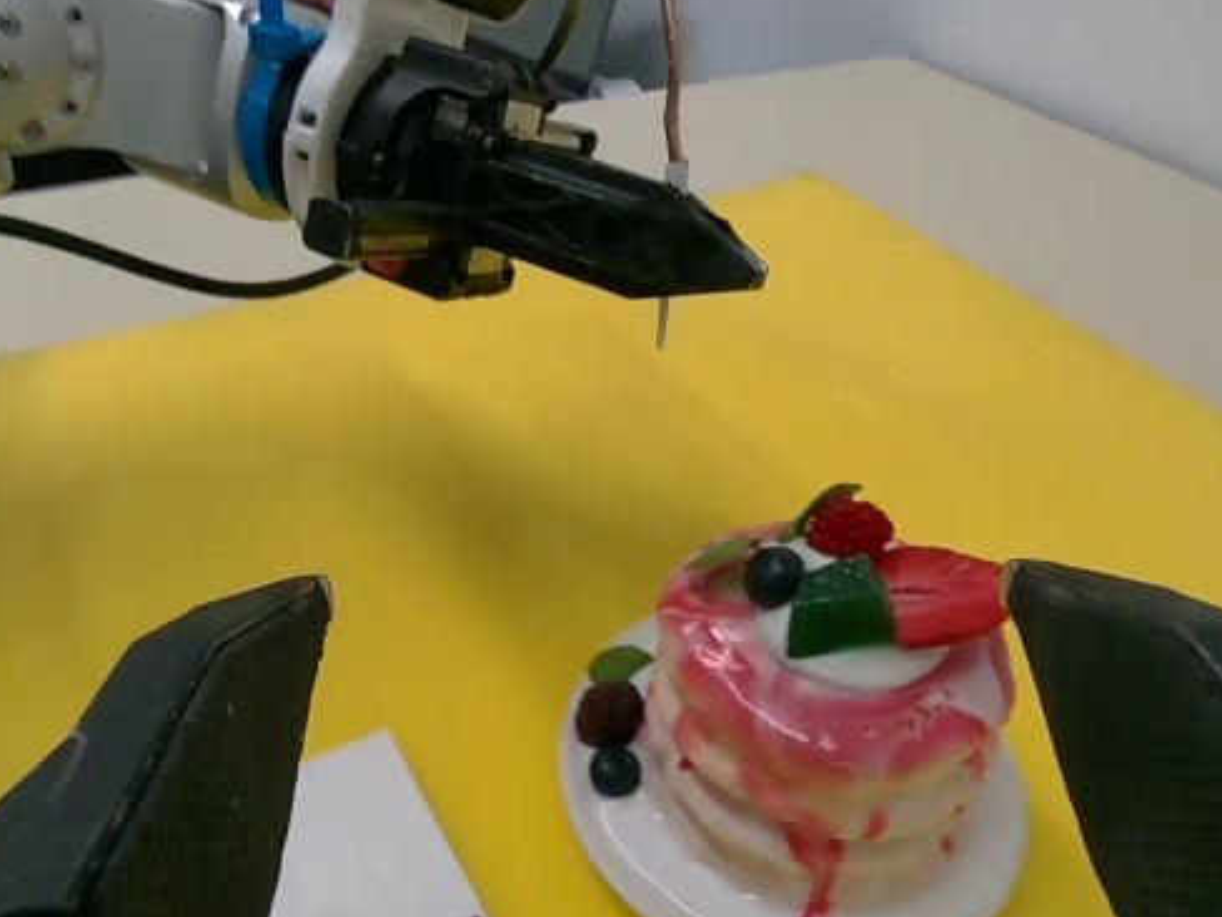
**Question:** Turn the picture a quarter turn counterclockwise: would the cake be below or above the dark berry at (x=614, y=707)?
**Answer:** above

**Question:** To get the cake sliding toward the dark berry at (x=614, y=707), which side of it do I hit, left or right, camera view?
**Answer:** right

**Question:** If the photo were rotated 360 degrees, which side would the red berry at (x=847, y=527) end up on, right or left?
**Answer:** right

